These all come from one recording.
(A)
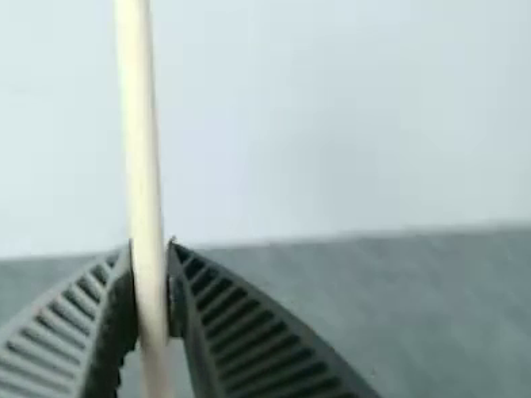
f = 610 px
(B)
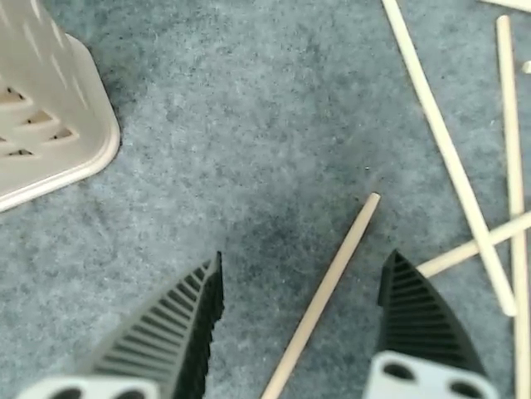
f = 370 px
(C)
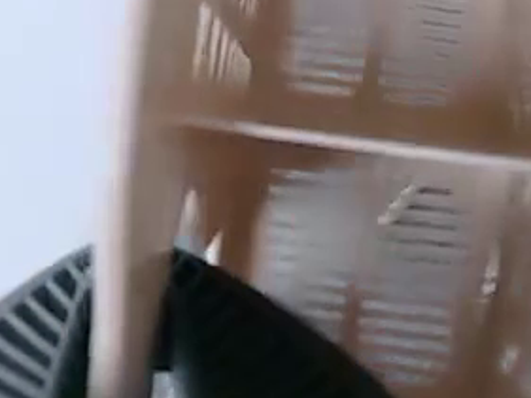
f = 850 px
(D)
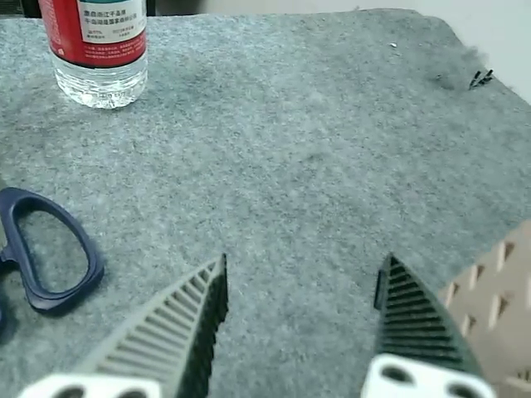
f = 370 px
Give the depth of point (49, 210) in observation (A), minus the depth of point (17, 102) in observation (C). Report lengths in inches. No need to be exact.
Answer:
5 in
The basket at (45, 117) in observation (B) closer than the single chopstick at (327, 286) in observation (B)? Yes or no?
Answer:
yes
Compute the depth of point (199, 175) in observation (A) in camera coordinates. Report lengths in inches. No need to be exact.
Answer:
about 20 in
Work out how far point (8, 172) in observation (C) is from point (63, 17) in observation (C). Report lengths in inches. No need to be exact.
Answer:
about 3 in
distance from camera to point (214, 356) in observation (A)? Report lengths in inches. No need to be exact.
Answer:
about 4 in
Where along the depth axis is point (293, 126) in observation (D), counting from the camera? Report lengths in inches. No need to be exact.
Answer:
about 12 in
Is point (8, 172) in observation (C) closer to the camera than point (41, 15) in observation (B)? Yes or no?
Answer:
no
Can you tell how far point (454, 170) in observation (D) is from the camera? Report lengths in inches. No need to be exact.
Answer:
about 12 in
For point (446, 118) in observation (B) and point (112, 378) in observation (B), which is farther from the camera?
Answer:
point (446, 118) in observation (B)
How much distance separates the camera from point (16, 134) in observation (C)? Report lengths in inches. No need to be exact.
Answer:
about 16 in
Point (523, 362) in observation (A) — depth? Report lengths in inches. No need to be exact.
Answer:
about 18 in
